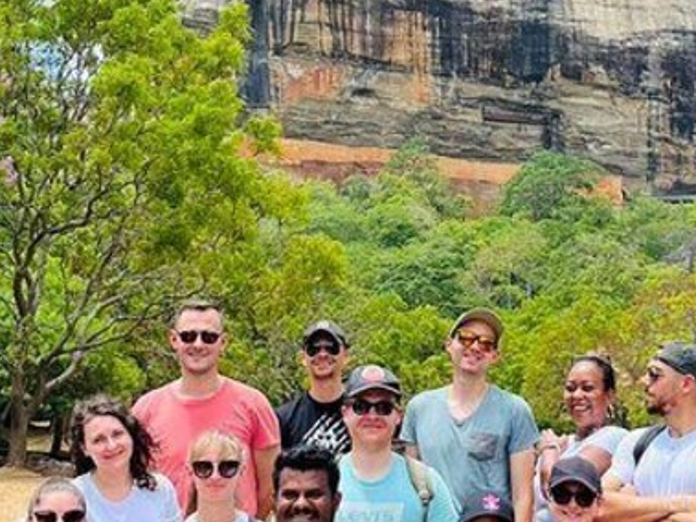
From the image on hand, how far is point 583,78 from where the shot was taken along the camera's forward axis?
21130 millimetres

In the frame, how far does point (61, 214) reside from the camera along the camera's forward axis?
18.7 metres

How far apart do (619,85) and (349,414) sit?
17.7 metres

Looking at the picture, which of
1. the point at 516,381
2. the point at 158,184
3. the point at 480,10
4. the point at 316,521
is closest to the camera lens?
the point at 316,521

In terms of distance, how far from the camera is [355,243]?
26684 mm

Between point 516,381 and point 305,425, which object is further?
point 516,381

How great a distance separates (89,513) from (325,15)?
20630 millimetres

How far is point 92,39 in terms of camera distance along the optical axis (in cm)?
1801

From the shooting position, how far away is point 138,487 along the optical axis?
12.9 feet

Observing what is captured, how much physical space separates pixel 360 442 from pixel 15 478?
11.5m

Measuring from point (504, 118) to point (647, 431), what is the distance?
20709 mm

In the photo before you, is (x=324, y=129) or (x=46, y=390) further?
(x=324, y=129)

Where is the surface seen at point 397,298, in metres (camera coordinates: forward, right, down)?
(26.69, 0.90, 0.68)

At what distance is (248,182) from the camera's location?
62.6 feet

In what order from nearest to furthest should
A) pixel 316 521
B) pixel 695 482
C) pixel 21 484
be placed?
pixel 316 521 < pixel 695 482 < pixel 21 484

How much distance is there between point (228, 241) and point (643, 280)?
1274 cm

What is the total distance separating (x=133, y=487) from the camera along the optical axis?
393cm

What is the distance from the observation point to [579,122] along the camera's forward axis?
23144 mm

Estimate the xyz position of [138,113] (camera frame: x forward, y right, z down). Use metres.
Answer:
(18.04, -2.50, -1.77)

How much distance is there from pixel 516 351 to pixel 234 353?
973cm

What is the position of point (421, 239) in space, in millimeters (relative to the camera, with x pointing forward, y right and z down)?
(26604, 1327, -380)

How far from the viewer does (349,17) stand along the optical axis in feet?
77.5

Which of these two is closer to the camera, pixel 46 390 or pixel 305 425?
pixel 305 425
